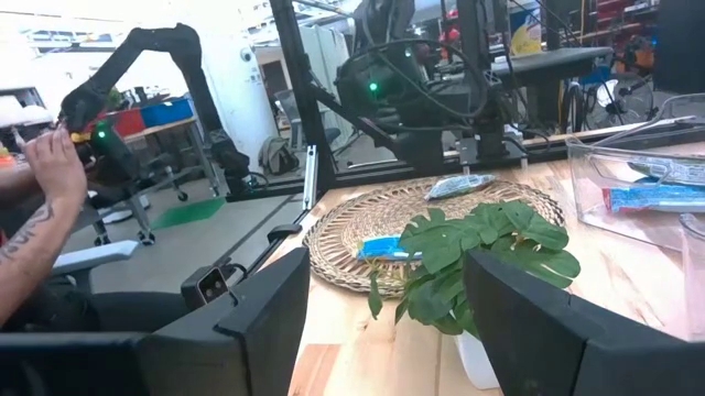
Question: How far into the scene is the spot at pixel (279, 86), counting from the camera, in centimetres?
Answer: approx. 489.9 cm

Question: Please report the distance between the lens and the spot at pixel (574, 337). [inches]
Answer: approx. 2.4 in

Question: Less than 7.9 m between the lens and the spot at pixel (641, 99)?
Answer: yep

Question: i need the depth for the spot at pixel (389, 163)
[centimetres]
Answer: approx. 86.4 cm

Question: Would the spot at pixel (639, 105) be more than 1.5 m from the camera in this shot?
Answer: yep

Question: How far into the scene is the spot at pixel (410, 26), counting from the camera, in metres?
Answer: approx. 0.497 m

